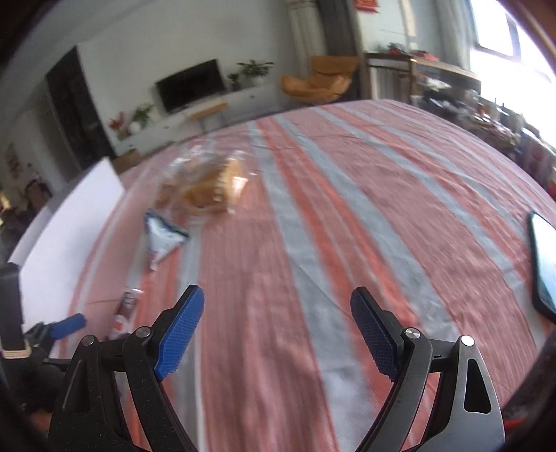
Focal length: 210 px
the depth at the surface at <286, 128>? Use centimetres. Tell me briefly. From the lens, the surface at <286, 128> is about 43.8 centimetres away.
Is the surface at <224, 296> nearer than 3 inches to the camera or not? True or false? false
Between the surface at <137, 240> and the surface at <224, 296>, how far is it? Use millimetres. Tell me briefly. From the surface at <224, 296> to the surface at <137, 240> it is 178 millimetres.
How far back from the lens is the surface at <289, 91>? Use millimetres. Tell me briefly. The camera sees the surface at <289, 91> at a depth of 1647 millimetres.
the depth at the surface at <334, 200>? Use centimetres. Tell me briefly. The camera is separated from the surface at <334, 200> by 23.1 centimetres.
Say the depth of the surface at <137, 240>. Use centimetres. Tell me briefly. The camera sees the surface at <137, 240> at a depth of 25.8 centimetres.
